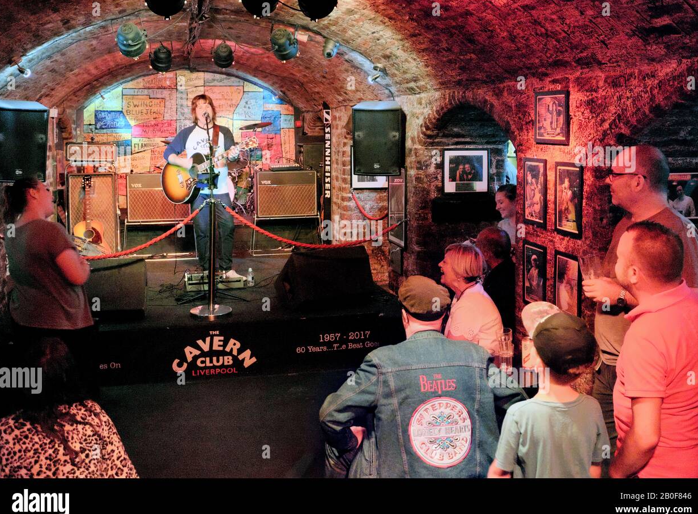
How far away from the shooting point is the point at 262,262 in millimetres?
8184

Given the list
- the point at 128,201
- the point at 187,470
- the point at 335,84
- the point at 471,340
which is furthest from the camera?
the point at 128,201

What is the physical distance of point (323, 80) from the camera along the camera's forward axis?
8863 mm

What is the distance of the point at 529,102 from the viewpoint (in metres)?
4.97

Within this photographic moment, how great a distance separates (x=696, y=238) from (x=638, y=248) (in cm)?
86

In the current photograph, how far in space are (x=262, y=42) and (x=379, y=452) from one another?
6976 millimetres

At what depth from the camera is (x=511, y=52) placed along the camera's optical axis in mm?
4704

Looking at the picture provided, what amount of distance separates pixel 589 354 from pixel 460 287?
1.21m

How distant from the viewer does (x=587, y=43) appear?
3945 mm

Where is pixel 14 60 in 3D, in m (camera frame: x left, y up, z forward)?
(2.92, 1.71, 6.06)

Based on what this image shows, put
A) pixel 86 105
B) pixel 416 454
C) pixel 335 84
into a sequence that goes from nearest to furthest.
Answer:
pixel 416 454, pixel 335 84, pixel 86 105

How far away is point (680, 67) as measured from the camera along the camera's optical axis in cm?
352

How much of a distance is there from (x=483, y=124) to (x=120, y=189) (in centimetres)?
783

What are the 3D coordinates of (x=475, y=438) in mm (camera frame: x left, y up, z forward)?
(-404, -579, 2205)

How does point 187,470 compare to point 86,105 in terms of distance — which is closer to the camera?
point 187,470

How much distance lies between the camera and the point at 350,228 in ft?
29.0

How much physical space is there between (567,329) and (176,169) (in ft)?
15.0

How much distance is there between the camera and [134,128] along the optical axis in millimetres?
13050

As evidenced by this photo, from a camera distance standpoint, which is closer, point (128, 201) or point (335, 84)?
point (335, 84)

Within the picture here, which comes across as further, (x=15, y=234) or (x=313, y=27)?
(x=313, y=27)

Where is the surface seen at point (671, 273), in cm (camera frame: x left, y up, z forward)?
(-111, -6, 238)

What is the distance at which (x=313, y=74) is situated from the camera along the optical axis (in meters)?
8.93

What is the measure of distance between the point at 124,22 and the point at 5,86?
4.33ft
